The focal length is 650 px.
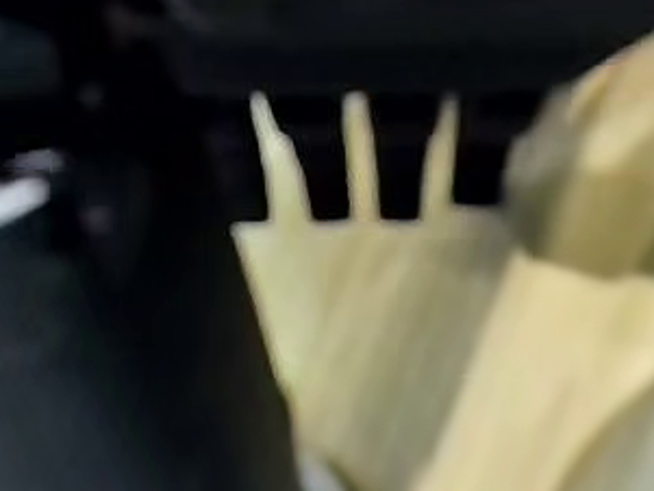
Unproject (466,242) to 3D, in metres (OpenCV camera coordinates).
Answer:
(0.038, -0.001, 0.177)

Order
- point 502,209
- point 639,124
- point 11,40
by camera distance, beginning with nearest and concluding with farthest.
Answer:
1. point 11,40
2. point 639,124
3. point 502,209

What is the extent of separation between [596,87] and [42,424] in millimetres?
140

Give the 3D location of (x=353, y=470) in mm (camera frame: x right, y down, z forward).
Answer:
(8, 60, 179)

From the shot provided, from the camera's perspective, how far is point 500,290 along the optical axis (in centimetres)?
15.7

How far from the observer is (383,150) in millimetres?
117

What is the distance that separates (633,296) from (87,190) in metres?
0.10

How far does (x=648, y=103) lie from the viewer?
13.9 cm

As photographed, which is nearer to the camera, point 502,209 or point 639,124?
point 639,124

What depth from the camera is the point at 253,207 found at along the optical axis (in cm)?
11.0

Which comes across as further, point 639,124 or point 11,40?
point 639,124

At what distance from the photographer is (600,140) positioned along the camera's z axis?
0.15 metres

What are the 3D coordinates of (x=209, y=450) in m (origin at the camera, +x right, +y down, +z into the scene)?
(-0.013, 0.024, 0.078)

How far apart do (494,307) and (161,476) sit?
0.332ft

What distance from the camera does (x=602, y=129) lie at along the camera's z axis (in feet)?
0.48

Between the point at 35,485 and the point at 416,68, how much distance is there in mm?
58

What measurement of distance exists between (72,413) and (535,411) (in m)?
0.10

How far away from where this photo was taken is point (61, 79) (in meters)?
0.06

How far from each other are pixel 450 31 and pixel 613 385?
0.294ft

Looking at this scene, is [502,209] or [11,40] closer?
[11,40]

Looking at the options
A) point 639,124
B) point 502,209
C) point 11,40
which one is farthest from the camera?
point 502,209

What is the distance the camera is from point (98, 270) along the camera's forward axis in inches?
2.51

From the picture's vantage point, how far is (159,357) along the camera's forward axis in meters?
0.07
